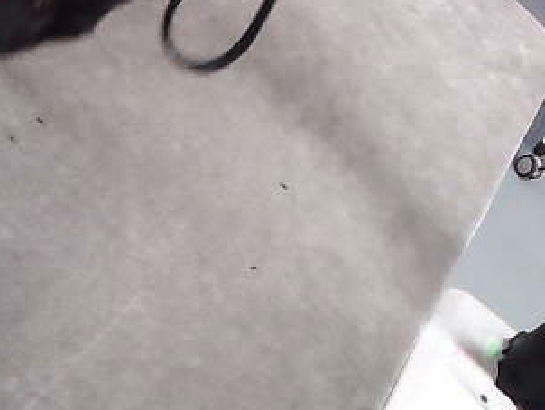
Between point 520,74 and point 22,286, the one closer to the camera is point 22,286.
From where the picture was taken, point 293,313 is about 481 mm away.
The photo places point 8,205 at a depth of 413 mm.
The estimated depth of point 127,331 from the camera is 407 mm.
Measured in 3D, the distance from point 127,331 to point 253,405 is 78 mm.
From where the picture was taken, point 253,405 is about 423 mm away.
